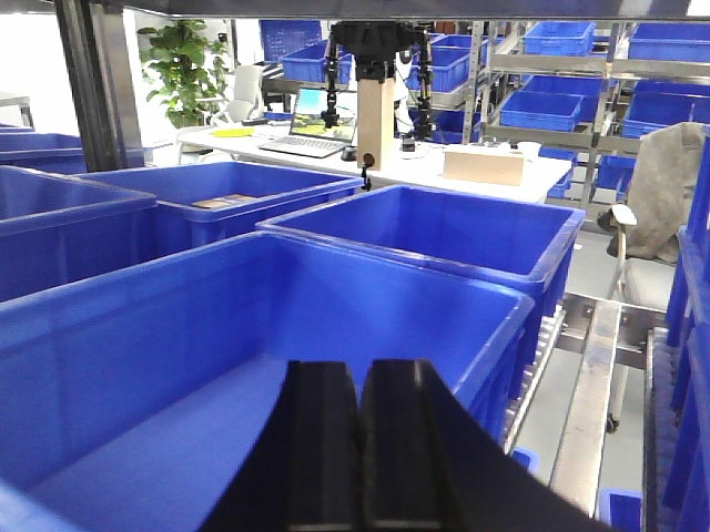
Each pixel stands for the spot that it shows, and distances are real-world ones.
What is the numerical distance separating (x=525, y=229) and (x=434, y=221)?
16.0cm

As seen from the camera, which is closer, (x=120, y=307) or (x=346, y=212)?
(x=120, y=307)

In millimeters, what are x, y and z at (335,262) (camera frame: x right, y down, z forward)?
(-20, 15, 593)

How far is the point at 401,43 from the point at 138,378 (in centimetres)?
129.0

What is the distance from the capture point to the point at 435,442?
0.09m

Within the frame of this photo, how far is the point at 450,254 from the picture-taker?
100.7cm

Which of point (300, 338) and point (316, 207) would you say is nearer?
point (300, 338)

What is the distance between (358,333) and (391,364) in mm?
484

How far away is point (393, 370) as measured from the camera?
0.11 meters

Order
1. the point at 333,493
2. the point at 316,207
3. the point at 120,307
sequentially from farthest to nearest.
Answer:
the point at 316,207 > the point at 120,307 > the point at 333,493

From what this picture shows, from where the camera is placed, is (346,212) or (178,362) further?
(346,212)

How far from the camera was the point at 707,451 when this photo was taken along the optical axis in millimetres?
352

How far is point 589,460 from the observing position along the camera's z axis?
1.640ft

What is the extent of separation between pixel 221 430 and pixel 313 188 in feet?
1.66

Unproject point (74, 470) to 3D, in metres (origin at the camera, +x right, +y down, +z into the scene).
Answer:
(-0.215, 0.172, 0.426)

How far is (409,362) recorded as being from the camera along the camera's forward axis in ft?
0.42

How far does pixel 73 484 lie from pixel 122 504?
1.72 inches

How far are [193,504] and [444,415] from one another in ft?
1.24

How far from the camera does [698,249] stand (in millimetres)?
744

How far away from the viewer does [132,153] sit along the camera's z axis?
1080 mm

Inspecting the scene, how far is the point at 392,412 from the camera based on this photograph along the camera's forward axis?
9.7cm

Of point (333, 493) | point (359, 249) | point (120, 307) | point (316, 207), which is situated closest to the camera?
point (333, 493)

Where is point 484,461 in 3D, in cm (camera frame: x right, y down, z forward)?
(2.0, 3.2, 8.3)
